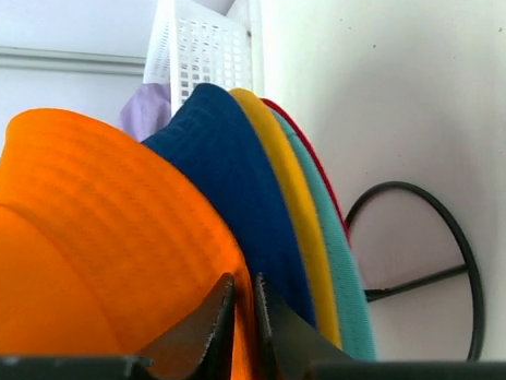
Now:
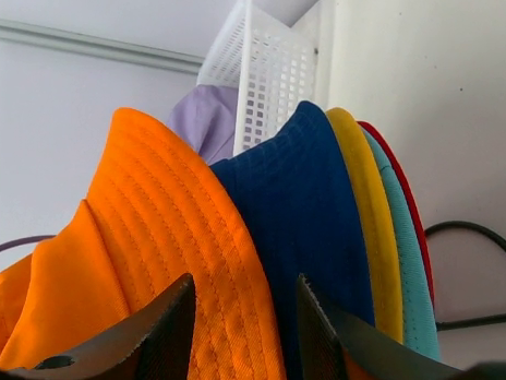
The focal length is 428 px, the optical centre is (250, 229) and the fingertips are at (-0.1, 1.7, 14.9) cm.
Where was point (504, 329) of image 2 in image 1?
[440, 288]
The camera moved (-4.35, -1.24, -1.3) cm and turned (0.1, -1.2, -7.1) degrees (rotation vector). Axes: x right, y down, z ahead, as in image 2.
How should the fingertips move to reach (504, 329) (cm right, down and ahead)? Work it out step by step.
In image 1: (440, 288)
Lens distortion: small
With the camera's turn undone = (440, 288) rotated by (-0.1, 1.2, 7.1) degrees = (442, 313)
Parallax in x = 442 - 504 = -62 px
Pixels from centre = 442 - 250 = 192 px
Depth = (focal length * move right - pixels from centre * move ahead) / parallax = (428 * (-4.35) - 192 * (-1.3)) / (-62) = (-1861.8 - (-249.6)) / (-62) = -1612.2 / (-62) = 26.0 cm
Right of the camera ~ 15.6 cm
Down from the camera ~ 6.1 cm
Offset = (right, down, depth) - fingertips = (15.6, 6.1, 26.0) - (-0.1, 1.7, 14.9) = (15.7, 4.4, 11.1) cm
Is that point where the fingertips would close? no
